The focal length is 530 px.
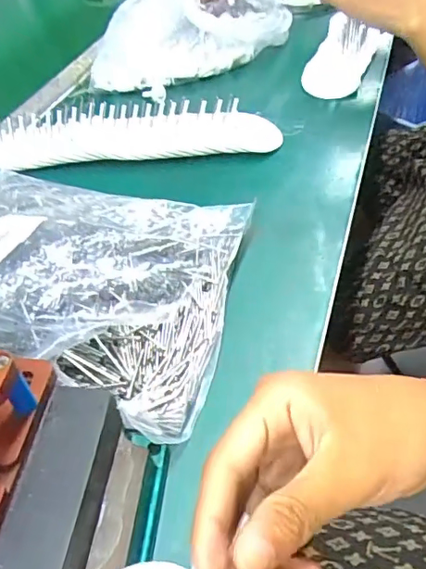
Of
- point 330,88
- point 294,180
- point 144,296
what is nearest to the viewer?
point 144,296

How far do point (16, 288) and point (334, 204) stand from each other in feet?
0.862

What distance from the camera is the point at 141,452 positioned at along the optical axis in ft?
0.854

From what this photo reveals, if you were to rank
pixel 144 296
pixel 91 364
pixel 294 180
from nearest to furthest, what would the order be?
pixel 91 364
pixel 144 296
pixel 294 180

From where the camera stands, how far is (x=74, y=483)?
22.3cm

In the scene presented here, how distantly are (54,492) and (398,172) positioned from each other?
0.756 metres

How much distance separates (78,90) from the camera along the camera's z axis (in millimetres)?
611

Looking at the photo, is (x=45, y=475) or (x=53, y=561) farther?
(x=45, y=475)

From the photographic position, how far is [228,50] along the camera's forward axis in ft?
2.029

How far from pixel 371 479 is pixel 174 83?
51.0 cm

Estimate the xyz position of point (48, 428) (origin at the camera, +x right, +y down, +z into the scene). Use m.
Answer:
(-0.074, 0.065, 0.239)

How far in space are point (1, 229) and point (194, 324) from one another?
147mm

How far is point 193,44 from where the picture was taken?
0.619 meters

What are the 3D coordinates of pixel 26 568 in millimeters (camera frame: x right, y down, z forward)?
(-70, 106, 200)

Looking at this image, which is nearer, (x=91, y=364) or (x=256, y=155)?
(x=91, y=364)

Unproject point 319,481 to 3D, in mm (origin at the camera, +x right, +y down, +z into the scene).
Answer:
(41, 76, 206)

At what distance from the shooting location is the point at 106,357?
0.320 metres

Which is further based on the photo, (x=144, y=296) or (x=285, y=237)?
(x=285, y=237)

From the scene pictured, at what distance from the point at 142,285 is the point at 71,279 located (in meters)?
0.045

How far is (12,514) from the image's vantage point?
21.3 centimetres

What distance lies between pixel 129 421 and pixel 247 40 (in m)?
0.517

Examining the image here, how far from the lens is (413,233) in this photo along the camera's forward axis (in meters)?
0.683

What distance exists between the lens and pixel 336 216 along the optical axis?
429 mm
